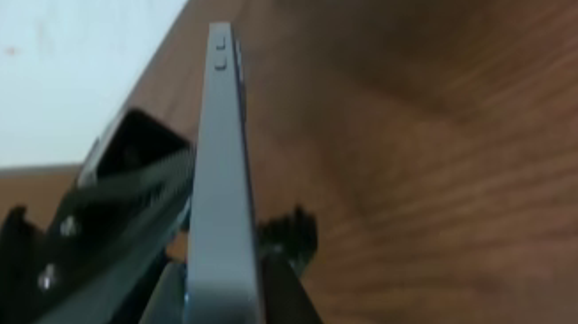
[INFO] the surface at <456, 275> depth (from camera): 0.344 metres
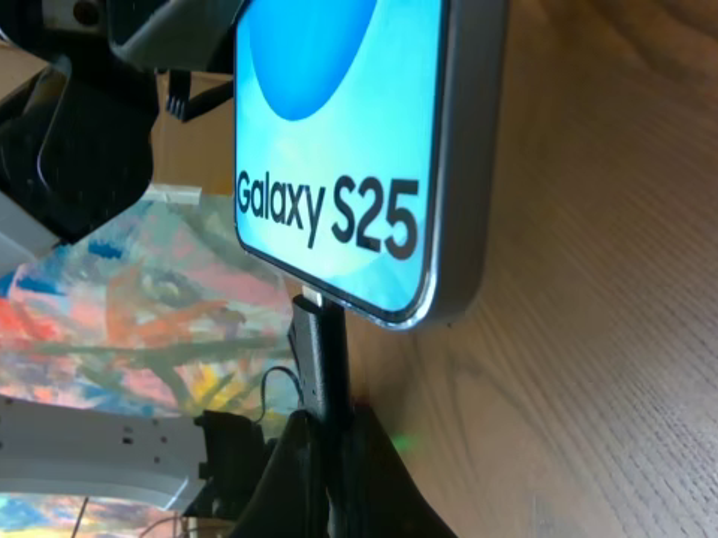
[INFO] the surface at <654, 75> depth (from camera): 0.233 metres
